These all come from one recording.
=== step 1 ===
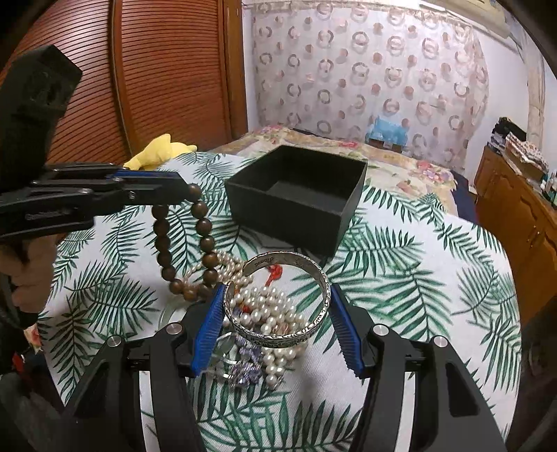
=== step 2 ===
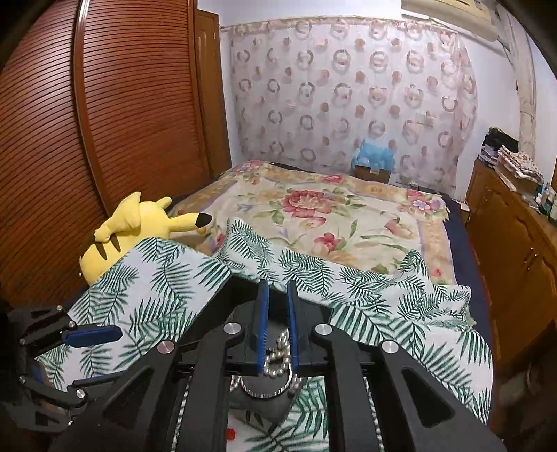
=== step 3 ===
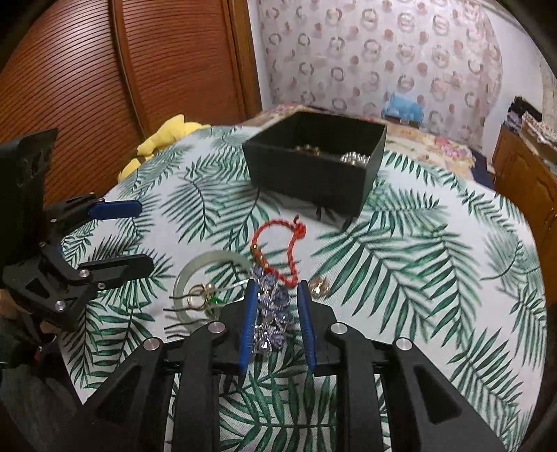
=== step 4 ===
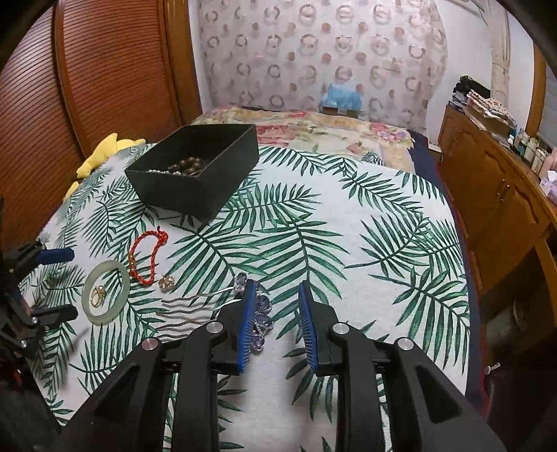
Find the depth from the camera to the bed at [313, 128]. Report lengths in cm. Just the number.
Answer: 107.4
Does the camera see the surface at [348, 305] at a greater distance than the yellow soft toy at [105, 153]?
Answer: no
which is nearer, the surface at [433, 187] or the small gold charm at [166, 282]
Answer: small gold charm at [166, 282]
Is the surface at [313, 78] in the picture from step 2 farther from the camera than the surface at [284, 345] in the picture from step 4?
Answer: yes
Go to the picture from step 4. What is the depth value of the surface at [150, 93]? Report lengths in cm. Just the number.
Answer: 88.7
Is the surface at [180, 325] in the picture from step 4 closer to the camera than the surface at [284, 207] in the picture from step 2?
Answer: yes
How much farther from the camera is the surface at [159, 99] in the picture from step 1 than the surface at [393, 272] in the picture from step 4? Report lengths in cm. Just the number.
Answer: 61.5
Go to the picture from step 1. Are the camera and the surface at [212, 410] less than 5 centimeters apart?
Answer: no
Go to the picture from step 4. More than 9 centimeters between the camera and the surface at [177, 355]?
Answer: no
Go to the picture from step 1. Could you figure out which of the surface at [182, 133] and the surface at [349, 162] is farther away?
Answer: surface at [182, 133]
